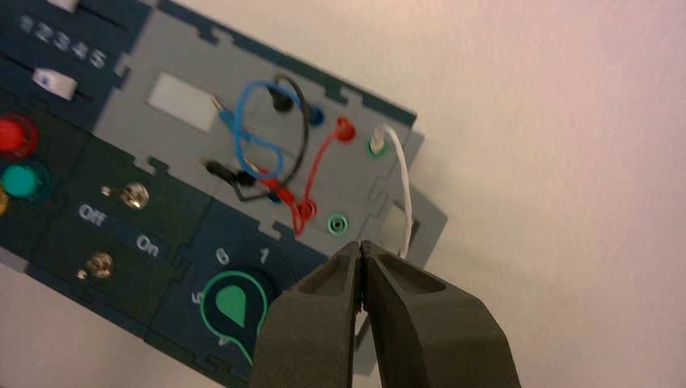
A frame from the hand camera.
- Could you check which is nearer to the camera, the surface at (268, 278) or the surface at (580, 27)? Reply in plain English.
- The closer one is the surface at (268, 278).
- Which is nearer to us in this shot, the surface at (514, 262) or the surface at (107, 146)? Reply in plain English.
- The surface at (107, 146), I think.
- Estimate how far from the lens the surface at (561, 298) is. Reply in plain English.
- Roughly 29.2 centimeters.
- How far from the camera would you say the surface at (584, 204) is? Reply in plain English.
- Depth: 29.6 centimeters.
- How far are the surface at (268, 278) and the surface at (584, 204) from each other? Reply in plain English.
- That's roughly 27.3 centimeters.
- What's the camera depth reading for the surface at (246, 265)? Reply in plain English.
- It's roughly 22.9 centimeters from the lens.
